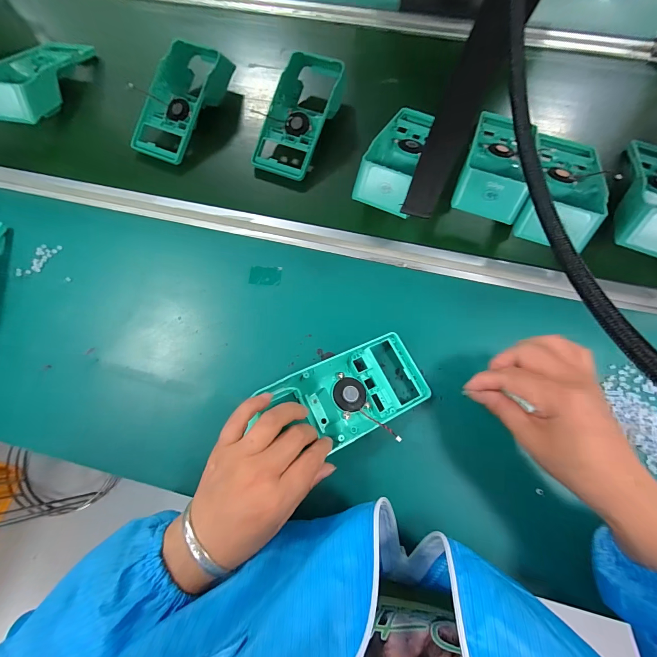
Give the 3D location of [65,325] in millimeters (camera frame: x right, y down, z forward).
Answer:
(-312, -4, 369)

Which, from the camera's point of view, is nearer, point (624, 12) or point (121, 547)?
point (121, 547)

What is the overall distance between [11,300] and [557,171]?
71.0 centimetres

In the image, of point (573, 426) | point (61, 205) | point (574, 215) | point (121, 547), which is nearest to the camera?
point (573, 426)

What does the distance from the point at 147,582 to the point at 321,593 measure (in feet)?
0.421

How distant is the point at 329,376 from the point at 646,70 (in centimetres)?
70.9

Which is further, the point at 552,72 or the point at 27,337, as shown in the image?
the point at 552,72

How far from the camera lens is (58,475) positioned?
1.041 m

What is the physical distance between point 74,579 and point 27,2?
1020 millimetres

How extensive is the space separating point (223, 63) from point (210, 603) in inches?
24.40

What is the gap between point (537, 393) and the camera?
0.232 metres

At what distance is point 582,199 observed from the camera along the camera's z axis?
1.236 ft

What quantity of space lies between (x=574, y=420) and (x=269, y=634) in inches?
9.20

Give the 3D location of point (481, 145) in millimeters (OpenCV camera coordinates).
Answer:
(206, -248, 421)

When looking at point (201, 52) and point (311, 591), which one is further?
point (201, 52)

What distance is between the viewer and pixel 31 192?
0.415 m

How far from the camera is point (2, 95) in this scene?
17.17 inches

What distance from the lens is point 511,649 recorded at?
0.554ft

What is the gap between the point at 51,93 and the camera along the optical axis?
47.4 centimetres

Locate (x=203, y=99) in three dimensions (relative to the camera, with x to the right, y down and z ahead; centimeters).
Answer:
(-18.0, -33.0, 44.9)

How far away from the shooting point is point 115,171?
0.603 metres

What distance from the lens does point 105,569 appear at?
235 millimetres

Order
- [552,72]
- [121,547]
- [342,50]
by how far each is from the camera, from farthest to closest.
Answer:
[342,50], [552,72], [121,547]
